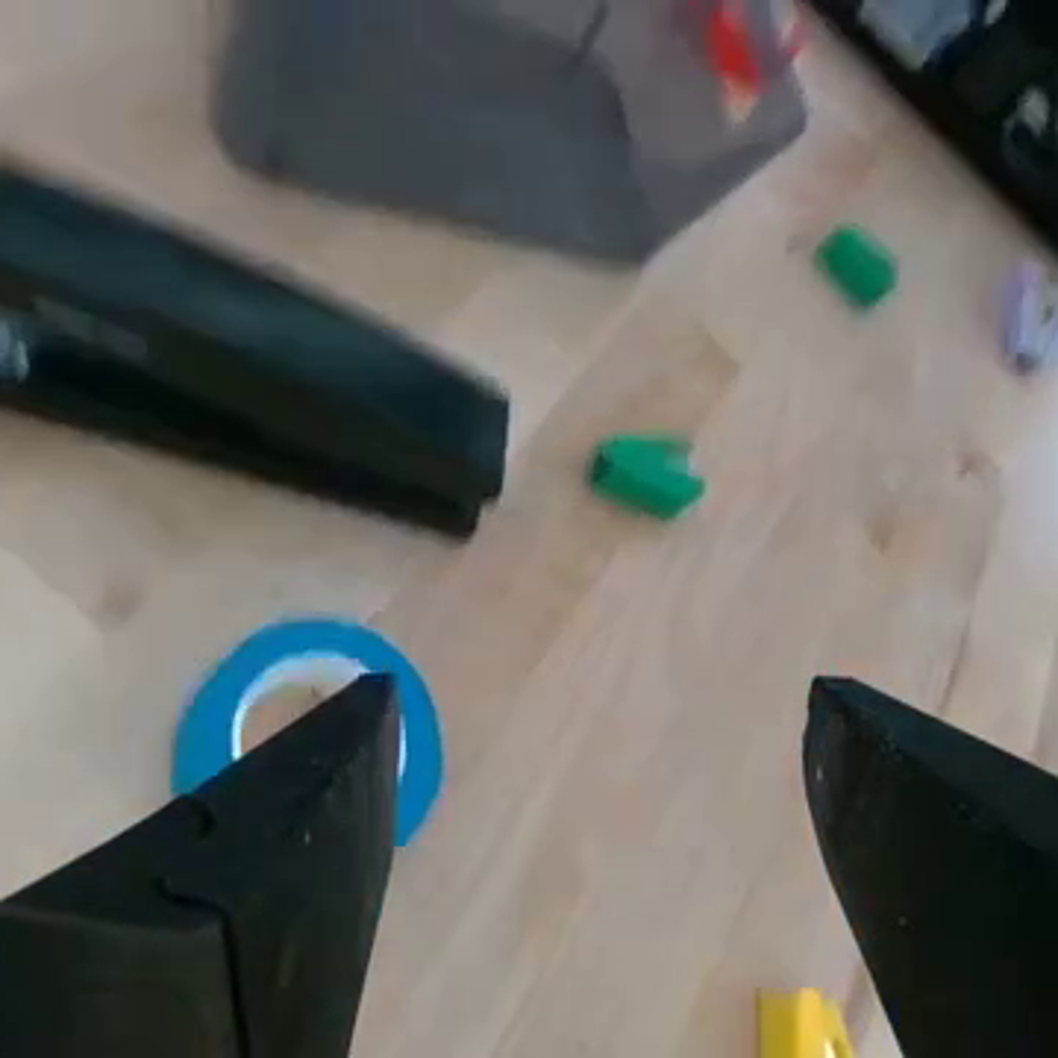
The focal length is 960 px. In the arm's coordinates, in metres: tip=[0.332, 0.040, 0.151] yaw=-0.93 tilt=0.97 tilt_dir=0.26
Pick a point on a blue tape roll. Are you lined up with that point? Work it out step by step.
Blue tape roll: pixel (312, 648)
Going straight down, the gripper lands at: (246, 901)
Offset right in the image ~ 0.001 m
Offset up in the image ~ 0.055 m
Image right, in the arm's axes = (cos(yaw), sin(yaw)) = (cos(-0.93), sin(-0.93)) = (0.598, -0.802)
Image up, in the arm's axes = (-sin(yaw), cos(yaw)) = (0.802, 0.598)
Move = offset right * image right + offset up * image up = 0.001 * (0.598, -0.802) + 0.055 * (0.802, 0.598) = (0.045, 0.032) m
Target = tip + move = (0.332, 0.040) + (0.045, 0.032) = (0.377, 0.072) m
Distance to move = sqrt(0.045**2 + 0.032**2) = 0.055 m
Lined up (within 0.02 m)? 0.055 >= 0.02, so no
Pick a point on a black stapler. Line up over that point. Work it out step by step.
Black stapler: pixel (104, 324)
Going straight down, the gripper lands at: (246, 901)
Offset right in the image ~ -0.062 m
Offset up in the image ~ 0.112 m
Image right, in the arm's axes = (cos(yaw), sin(yaw)) = (cos(-0.93), sin(-0.93)) = (0.598, -0.802)
Image up, in the arm's axes = (-sin(yaw), cos(yaw)) = (0.802, 0.598)
Move = offset right * image right + offset up * image up = -0.062 * (0.598, -0.802) + 0.112 * (0.802, 0.598) = (0.053, 0.117) m
Target = tip + move = (0.332, 0.040) + (0.053, 0.117) = (0.385, 0.157) m
Distance to move = sqrt(0.053**2 + 0.117**2) = 0.128 m
Lined up before moving (within 0.02 m)? 0.128 >= 0.02, so no
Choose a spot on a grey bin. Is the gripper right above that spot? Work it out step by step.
Grey bin: pixel (521, 119)
Going straight down, the gripper lands at: (246, 901)
Offset right in the image ~ 0.039 m
Offset up in the image ~ 0.235 m
Image right, in the arm's axes = (cos(yaw), sin(yaw)) = (cos(-0.93), sin(-0.93)) = (0.598, -0.802)
Image up, in the arm's axes = (-sin(yaw), cos(yaw)) = (0.802, 0.598)
Move = offset right * image right + offset up * image up = 0.039 * (0.598, -0.802) + 0.235 * (0.802, 0.598) = (0.212, 0.109) m
Target = tip + move = (0.332, 0.040) + (0.212, 0.109) = (0.544, 0.149) m
Distance to move = sqrt(0.212**2 + 0.109**2) = 0.238 m
Lined up (within 0.02 m)? 0.238 >= 0.02, so no
